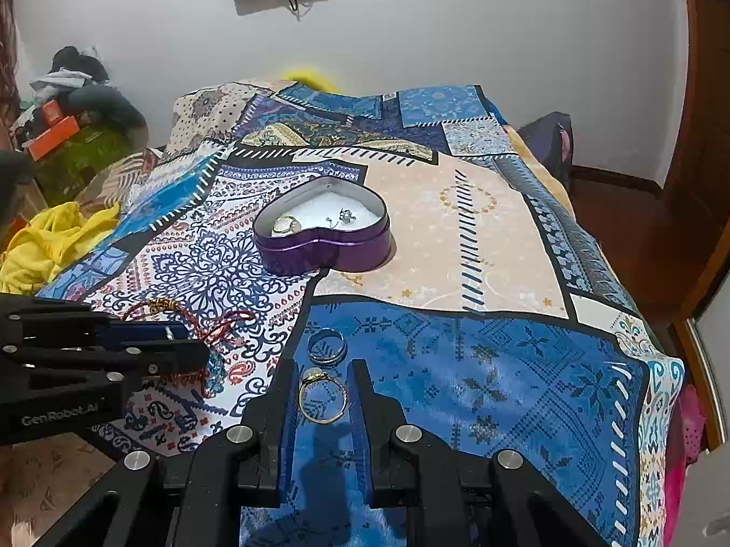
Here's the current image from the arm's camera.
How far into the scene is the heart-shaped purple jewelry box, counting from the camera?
Measured from the camera, the heart-shaped purple jewelry box is 23.4 centimeters away.
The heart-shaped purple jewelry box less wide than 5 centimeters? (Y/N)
N
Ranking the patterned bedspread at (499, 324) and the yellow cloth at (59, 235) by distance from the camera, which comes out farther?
Of the patterned bedspread and the yellow cloth at (59, 235), the one farther from the camera is the yellow cloth.
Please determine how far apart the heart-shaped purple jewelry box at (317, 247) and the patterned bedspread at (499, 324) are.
The heart-shaped purple jewelry box at (317, 247) and the patterned bedspread at (499, 324) are 13.2 centimeters apart.
